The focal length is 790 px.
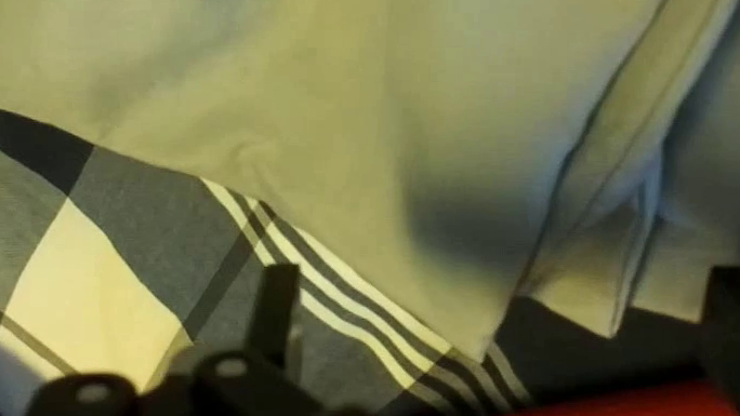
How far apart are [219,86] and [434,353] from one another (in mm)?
117

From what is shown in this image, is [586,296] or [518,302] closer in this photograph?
[586,296]

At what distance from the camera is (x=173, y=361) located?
31.8 centimetres

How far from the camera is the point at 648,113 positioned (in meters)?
0.151

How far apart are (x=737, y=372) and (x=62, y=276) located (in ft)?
0.932

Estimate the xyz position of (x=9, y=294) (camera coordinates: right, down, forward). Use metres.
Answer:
(-0.166, 0.040, 0.361)

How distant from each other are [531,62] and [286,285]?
64 millimetres

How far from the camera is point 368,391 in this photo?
290mm

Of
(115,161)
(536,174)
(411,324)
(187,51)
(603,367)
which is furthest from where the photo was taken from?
(115,161)

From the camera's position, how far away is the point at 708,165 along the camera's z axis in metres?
0.171

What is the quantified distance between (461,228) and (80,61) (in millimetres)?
122

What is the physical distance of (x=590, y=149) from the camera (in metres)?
0.160

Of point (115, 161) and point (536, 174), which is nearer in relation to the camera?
point (536, 174)

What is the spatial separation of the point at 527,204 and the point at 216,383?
0.083 metres

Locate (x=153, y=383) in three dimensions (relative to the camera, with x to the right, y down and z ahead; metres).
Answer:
(-0.096, 0.077, 0.346)

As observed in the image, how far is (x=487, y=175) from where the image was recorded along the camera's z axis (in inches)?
6.77

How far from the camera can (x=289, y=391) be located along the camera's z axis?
0.111 metres

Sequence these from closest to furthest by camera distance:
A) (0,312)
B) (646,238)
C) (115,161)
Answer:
(646,238), (115,161), (0,312)

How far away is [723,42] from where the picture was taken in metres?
0.160

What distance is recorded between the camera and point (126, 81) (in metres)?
0.228

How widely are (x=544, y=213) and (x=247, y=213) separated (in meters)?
0.141

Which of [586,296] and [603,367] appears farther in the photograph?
[603,367]

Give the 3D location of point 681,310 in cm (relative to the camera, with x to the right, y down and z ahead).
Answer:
(7.4, 2.5, 19.2)
